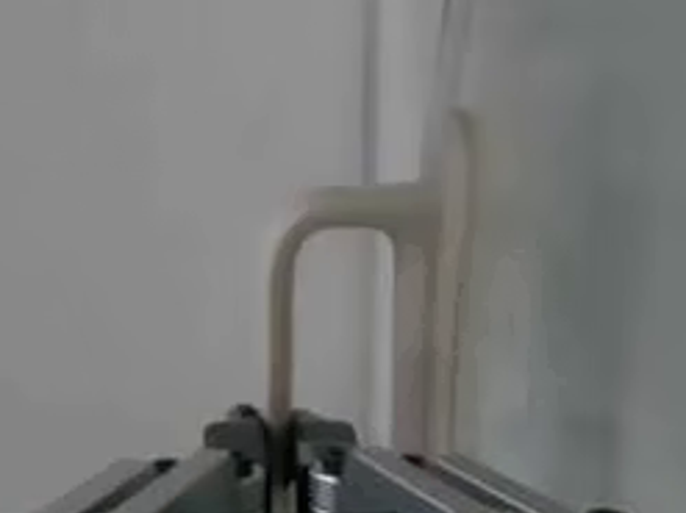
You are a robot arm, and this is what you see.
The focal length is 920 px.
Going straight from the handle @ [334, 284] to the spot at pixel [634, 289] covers 35.0 centimetres.
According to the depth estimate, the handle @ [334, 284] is 57.1 centimetres from the camera.
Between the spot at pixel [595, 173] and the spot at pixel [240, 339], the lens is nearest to the spot at pixel [595, 173].
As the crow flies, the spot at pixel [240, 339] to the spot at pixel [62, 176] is 14.9 centimetres.
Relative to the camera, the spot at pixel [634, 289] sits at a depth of 23.0 centimetres.
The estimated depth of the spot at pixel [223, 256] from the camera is 55.9 centimetres.
